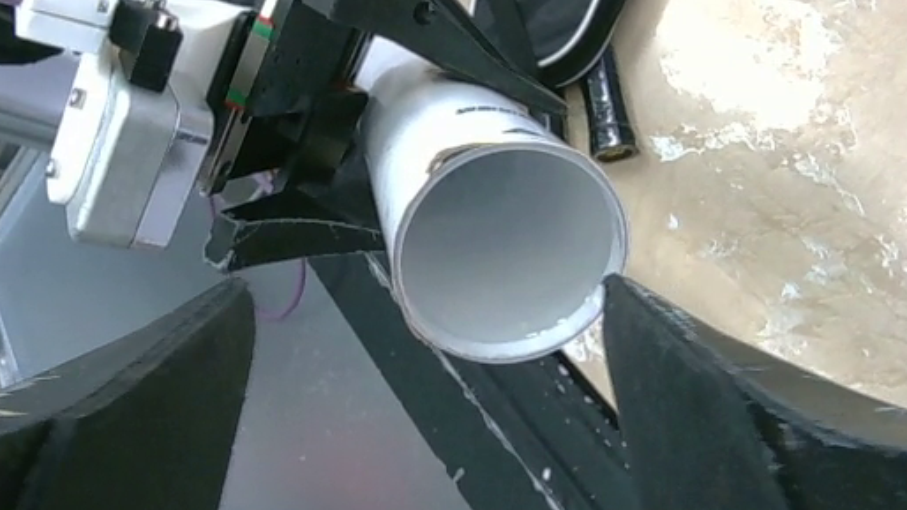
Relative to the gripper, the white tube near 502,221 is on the right.
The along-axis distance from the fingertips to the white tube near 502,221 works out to 47 mm.
